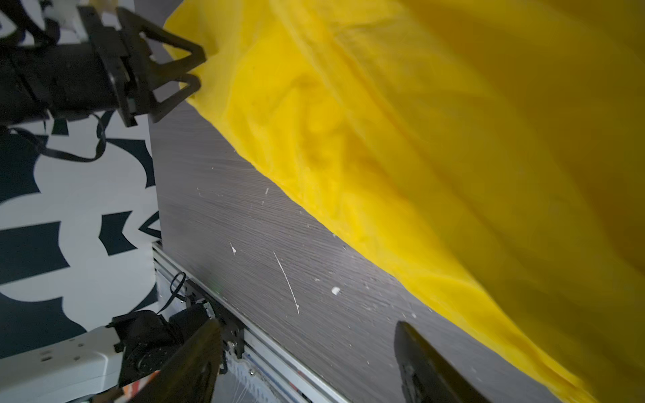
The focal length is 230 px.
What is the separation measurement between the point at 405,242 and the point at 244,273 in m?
0.269

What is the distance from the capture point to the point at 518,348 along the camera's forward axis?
5.17 inches

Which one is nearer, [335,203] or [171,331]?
[335,203]

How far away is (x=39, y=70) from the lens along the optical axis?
0.191 metres

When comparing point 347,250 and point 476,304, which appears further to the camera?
point 347,250

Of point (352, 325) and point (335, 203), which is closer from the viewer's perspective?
point (335, 203)

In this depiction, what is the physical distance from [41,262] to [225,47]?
0.579m

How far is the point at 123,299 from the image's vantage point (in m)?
0.594

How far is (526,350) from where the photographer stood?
13.0cm

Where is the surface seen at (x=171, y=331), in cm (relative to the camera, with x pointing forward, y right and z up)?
(36.5, -22.0, -19.3)

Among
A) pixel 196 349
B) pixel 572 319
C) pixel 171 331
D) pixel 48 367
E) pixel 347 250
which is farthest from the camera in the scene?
pixel 171 331

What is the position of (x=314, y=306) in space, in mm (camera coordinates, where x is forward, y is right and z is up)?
(266, 7, -113)

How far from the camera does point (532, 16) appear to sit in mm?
116

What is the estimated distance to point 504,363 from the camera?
15.7 cm

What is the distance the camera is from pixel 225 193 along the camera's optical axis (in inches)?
13.84

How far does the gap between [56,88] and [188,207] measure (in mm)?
265

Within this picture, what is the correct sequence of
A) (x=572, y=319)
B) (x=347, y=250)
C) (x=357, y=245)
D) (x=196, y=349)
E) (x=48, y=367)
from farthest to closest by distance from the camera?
(x=48, y=367) → (x=347, y=250) → (x=357, y=245) → (x=572, y=319) → (x=196, y=349)

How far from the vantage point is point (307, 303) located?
273 mm

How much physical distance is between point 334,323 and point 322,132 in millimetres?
192

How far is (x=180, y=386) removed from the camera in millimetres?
66

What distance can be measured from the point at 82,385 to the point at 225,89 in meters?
0.384

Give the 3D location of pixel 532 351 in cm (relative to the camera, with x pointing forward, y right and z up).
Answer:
(12.8, 12.7, -7.8)

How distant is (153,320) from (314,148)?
36.4cm
